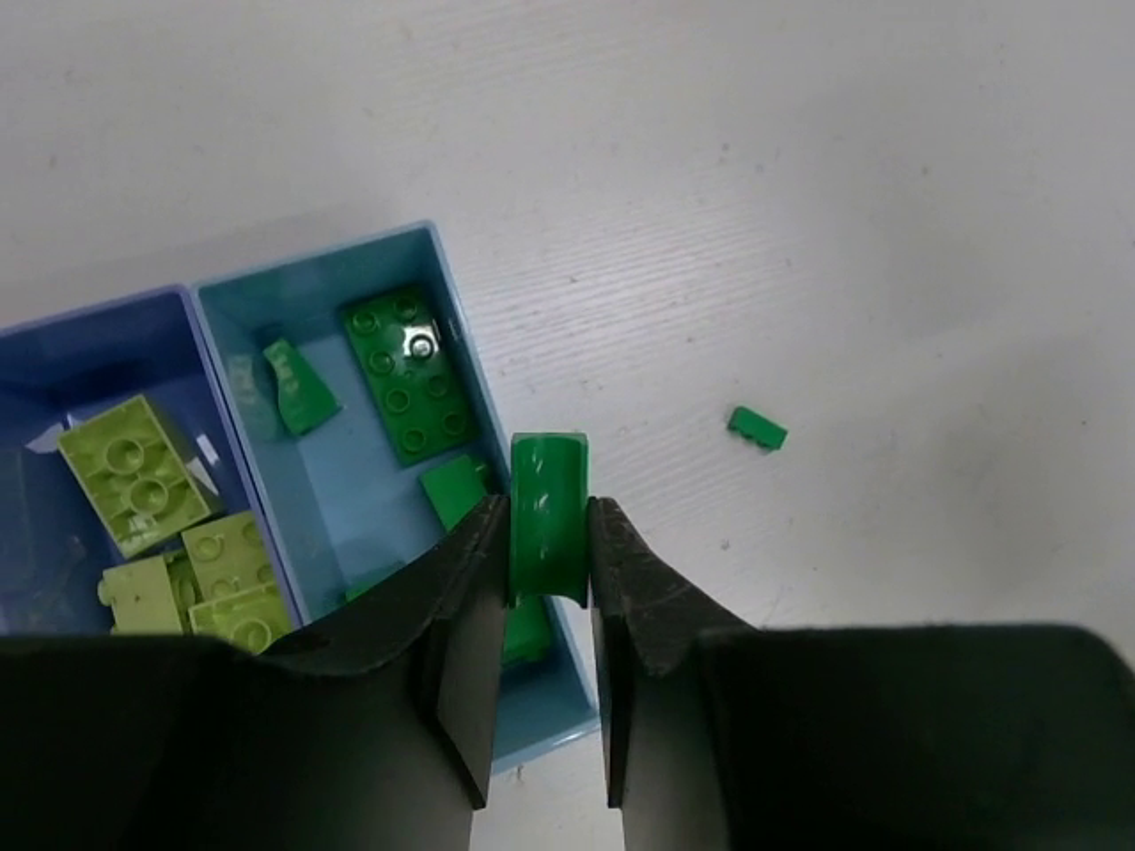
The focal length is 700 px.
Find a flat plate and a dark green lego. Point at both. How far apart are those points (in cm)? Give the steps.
Flat plate: pixel (408, 373), depth ≈ 26.3 cm
Dark green lego: pixel (548, 506), depth ≈ 13.9 cm
Offset across the image ≈ 6.9 cm
Depth offset = 26.3 - 13.9 = 12.4 cm
Distance = √(offset across the image² + depth offset²) = √(6.9² + 12.4²) = 14.2 cm
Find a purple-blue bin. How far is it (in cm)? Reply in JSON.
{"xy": [80, 355], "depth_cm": 21.6}
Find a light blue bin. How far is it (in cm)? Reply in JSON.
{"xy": [355, 488], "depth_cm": 26.9}
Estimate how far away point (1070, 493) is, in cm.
33.6
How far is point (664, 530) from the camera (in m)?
0.295
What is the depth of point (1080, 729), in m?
0.030
